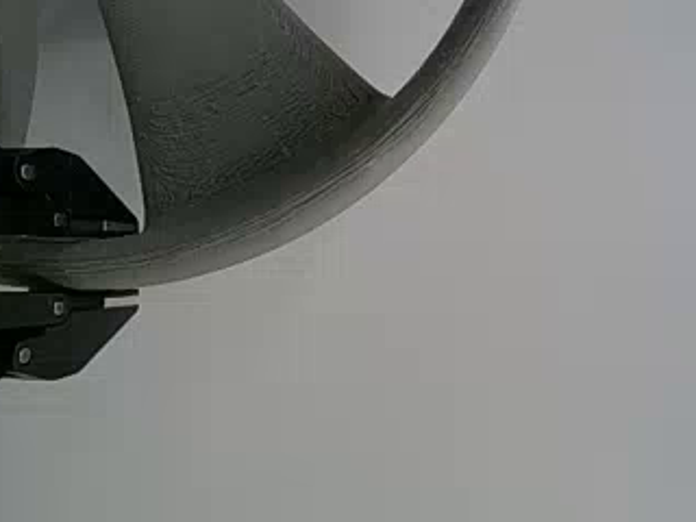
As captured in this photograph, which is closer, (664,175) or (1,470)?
(1,470)

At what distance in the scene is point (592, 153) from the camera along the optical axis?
258mm

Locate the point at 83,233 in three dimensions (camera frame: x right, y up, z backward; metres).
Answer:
(-0.072, 0.007, -0.124)

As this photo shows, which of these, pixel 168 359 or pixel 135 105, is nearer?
pixel 135 105

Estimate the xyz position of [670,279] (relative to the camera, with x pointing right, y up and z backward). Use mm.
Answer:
(179, -10, -267)

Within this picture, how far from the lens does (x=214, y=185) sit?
0.468ft

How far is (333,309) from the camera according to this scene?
0.780 feet

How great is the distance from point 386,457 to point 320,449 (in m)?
0.035

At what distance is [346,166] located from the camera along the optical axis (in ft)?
0.407

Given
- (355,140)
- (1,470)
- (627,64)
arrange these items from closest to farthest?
(355,140) < (1,470) < (627,64)

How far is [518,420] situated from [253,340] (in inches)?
5.84

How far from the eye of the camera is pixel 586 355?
261 mm

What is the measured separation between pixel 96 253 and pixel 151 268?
0.014m

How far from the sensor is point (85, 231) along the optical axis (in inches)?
4.90

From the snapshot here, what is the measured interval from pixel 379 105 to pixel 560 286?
0.166 meters

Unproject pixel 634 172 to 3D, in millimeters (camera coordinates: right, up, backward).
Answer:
(155, 48, -262)

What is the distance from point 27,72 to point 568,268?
261 mm

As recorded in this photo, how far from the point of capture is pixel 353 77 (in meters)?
0.143

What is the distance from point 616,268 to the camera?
26.2 centimetres

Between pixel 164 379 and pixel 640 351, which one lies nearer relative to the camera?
pixel 164 379

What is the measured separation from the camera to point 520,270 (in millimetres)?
253

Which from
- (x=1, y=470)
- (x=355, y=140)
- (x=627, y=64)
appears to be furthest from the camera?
(x=627, y=64)

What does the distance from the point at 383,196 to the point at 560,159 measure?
0.322ft
